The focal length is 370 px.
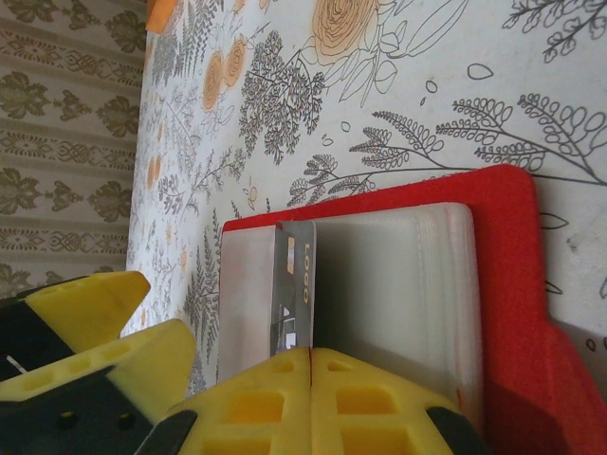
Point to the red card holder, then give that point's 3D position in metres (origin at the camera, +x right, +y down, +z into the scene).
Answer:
[512, 284], at (0.039, 0.011, 0.070)

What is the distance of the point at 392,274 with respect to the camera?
8.8 centimetres

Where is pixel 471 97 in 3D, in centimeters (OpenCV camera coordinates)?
(3.8, -3.0, 8.4)

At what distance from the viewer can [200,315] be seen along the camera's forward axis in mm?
236

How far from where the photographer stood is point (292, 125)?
153mm

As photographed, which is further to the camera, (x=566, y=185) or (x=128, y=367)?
(x=128, y=367)

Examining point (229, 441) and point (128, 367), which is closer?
point (229, 441)

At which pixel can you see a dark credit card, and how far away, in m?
(296,275), 0.109 m

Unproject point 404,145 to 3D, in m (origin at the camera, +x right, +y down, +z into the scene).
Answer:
(0.027, -0.022, 0.100)

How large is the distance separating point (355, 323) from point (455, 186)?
43 mm

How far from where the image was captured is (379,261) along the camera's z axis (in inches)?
3.60

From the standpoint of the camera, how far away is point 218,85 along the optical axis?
0.786 feet

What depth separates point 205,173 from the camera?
9.84 inches

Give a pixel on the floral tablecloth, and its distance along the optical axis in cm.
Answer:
(455, 85), 8.7 cm

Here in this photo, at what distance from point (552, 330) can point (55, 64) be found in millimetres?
703

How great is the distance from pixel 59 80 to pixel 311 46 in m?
0.584

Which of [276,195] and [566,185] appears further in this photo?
[276,195]

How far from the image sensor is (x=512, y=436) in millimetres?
68

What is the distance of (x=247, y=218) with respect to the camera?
7.08 inches

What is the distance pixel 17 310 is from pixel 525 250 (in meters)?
0.243
